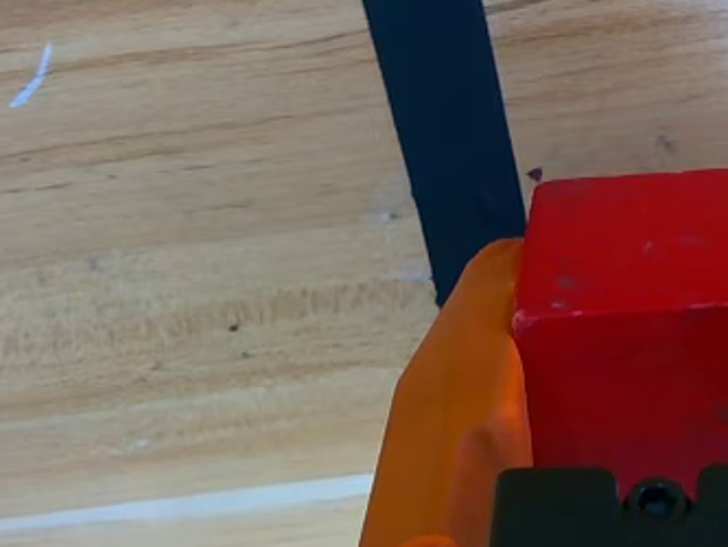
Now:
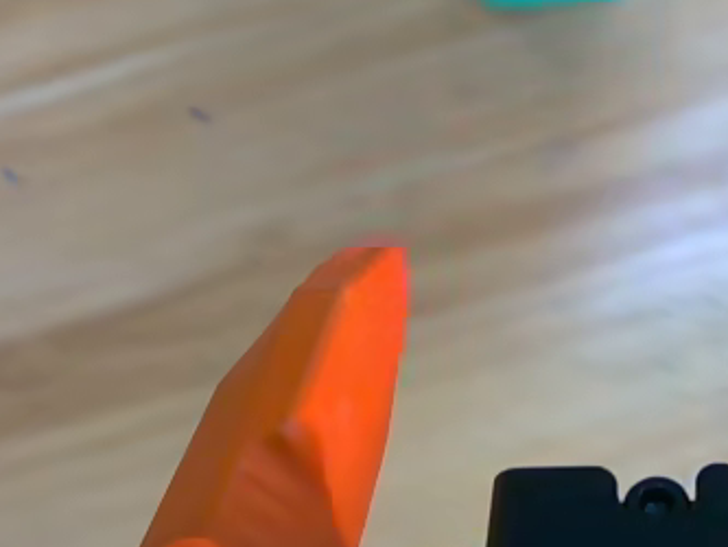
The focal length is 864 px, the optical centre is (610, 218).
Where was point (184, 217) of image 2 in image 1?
out of view
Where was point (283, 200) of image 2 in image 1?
out of view
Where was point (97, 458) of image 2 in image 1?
out of view
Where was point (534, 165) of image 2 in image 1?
out of view
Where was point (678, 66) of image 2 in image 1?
out of view
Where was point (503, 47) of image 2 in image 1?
out of view
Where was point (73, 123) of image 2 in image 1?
out of view
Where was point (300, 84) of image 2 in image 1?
out of view
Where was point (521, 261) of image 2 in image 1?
out of view
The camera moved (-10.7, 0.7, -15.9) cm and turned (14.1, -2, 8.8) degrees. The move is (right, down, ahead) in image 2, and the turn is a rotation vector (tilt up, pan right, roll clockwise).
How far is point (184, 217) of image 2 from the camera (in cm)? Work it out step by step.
Same point in image 1: out of view, so can't triangulate
Estimated depth ≈ 29.6 cm
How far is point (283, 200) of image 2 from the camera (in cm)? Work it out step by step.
Same point in image 1: out of view, so can't triangulate
Estimated depth ≈ 29.7 cm
